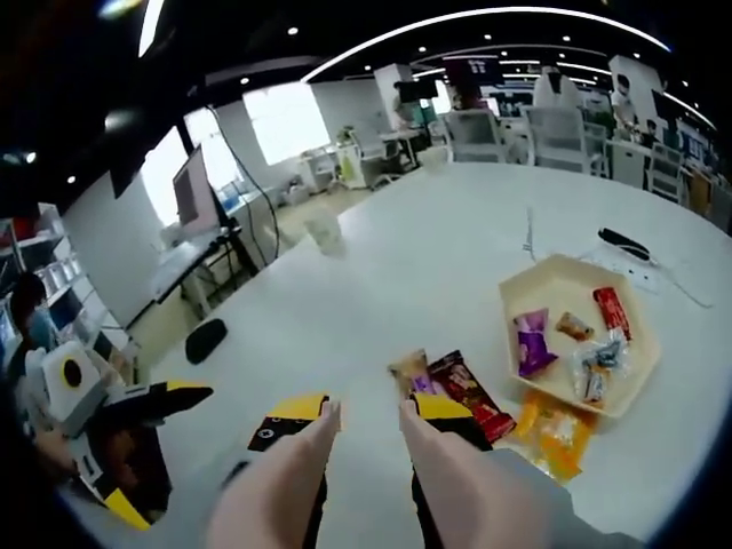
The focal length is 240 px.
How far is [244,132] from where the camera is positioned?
138.40 inches

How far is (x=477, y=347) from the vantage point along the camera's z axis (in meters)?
0.227

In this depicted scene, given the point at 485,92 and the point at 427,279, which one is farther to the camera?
the point at 485,92

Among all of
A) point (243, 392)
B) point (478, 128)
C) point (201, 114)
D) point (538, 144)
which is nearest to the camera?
point (243, 392)

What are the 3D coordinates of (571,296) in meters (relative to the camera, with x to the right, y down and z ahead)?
(0.246, 0.017, 0.220)

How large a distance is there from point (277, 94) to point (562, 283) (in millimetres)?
5632

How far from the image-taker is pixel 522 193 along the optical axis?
48.3cm

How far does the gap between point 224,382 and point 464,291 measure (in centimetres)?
35.5

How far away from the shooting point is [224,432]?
21.1 cm

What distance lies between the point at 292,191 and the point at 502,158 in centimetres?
376.2

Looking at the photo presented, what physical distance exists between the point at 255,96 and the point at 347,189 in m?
2.899

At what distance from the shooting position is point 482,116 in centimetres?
127.0

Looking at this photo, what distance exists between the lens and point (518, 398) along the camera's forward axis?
0.168 m

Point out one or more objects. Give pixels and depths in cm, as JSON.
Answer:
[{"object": "tray", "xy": [538, 286], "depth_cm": 24.6}]

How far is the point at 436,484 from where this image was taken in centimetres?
5.5

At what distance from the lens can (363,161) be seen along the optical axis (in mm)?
3369

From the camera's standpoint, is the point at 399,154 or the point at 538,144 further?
the point at 399,154

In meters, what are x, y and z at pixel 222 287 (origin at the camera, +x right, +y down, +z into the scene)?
(-1.628, 0.054, 2.313)
